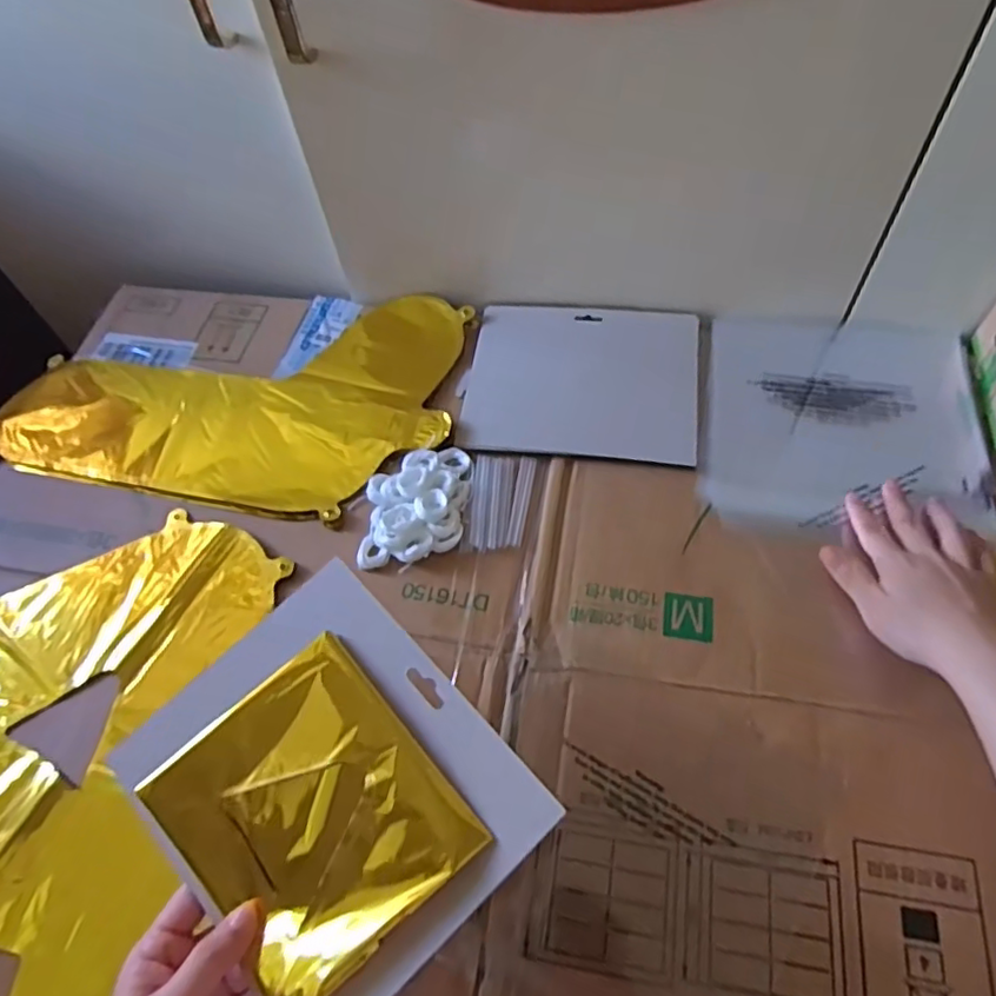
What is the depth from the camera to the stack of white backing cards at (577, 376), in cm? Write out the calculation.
Opposite edges: (467, 373), (698, 391)
Real size across the view ≈ 19.6 cm
Size in the image = √((698 − 467)² + (391 − 373)²) = 232 px
Focal length ≈ 700 px
Distance = focal length × real size / size in the image = 700 × 19.6 / 232 = 59.1 cm
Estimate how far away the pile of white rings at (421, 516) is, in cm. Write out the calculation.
Opposite edges: (414, 450), (414, 563)
Real size across the view ≈ 8.6 cm
Size in the image = 563 − 450 = 113 px
Distance = focal length × real size / size in the image = 700 × 8.6 / 113 = 53.3 cm
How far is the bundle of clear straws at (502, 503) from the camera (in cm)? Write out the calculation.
Opposite edges: (507, 456), (494, 550)
Real size across the view ≈ 7.4 cm
Size in the image = √((507 − 494)² + (550 − 456)²) = 95 px
Distance = focal length × real size / size in the image = 700 × 7.4 / 95 = 54.5 cm
